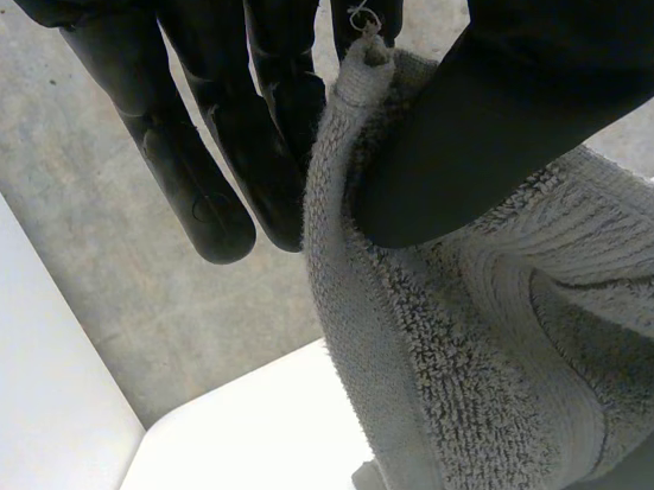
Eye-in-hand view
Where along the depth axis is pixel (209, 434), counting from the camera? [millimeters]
Close to 576 mm.
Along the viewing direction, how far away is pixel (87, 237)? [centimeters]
Close to 64.4 cm.
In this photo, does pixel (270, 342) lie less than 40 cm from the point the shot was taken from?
Nope
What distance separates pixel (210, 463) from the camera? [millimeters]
Roughly 514 mm.
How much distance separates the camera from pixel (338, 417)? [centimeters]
That's 49.3 cm.
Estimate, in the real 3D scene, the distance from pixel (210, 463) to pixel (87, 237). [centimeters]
Straight line: 34.4 cm.
